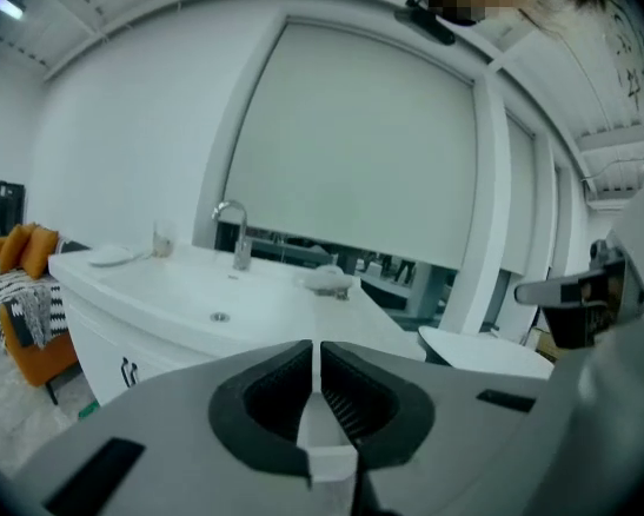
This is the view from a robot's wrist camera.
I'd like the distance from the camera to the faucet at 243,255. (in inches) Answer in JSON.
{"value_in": 24.3}
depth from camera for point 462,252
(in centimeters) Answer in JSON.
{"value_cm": 102.0}
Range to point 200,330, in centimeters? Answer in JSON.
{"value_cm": 24.3}
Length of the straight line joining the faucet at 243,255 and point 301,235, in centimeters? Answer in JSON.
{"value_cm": 35.4}
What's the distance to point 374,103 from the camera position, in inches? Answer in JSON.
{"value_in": 32.3}
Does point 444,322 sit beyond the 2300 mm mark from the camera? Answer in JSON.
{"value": false}
